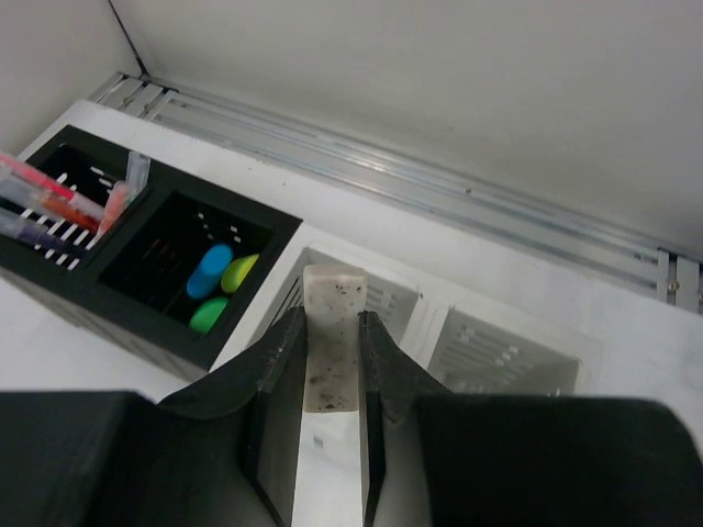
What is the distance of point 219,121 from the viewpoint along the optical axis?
509 millimetres

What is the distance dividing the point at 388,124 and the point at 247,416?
479mm

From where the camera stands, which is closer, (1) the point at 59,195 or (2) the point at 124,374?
(1) the point at 59,195

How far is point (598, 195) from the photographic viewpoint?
46.8 cm

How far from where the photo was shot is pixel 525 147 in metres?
0.455

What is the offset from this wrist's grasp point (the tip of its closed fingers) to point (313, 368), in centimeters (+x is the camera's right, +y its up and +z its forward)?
(-0.6, -1.7, -0.1)

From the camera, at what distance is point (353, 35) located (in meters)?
0.424

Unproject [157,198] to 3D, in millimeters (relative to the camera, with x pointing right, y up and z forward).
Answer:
(-119, 45, 269)

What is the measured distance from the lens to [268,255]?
9.95 inches

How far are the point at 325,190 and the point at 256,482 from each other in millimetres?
392

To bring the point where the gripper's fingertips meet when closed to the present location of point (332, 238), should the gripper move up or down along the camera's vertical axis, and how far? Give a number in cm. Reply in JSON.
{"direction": "up", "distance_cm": 3.6}

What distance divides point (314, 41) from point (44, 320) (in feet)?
1.210

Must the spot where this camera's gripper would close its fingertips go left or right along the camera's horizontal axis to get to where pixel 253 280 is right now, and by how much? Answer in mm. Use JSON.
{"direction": "left", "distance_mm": 48}

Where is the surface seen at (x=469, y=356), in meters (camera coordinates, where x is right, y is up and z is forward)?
(0.080, -0.056, 0.280)

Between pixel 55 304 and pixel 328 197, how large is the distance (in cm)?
25.1

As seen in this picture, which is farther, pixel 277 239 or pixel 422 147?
pixel 422 147

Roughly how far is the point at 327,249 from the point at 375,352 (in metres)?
0.158

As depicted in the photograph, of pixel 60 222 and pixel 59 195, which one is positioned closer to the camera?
pixel 59 195

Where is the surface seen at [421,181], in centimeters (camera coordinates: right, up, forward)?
(8.1, 9.7, 47.2)

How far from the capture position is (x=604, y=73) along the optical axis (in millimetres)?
366

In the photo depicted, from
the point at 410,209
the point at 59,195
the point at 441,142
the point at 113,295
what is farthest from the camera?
the point at 441,142

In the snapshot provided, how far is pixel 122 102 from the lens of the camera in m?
0.514

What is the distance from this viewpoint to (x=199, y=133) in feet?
1.623

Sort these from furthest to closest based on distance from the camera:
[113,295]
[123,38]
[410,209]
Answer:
[123,38] → [410,209] → [113,295]

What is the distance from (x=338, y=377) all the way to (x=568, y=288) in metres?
0.320

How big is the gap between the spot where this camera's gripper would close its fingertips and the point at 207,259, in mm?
136

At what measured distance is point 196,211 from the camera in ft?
0.922
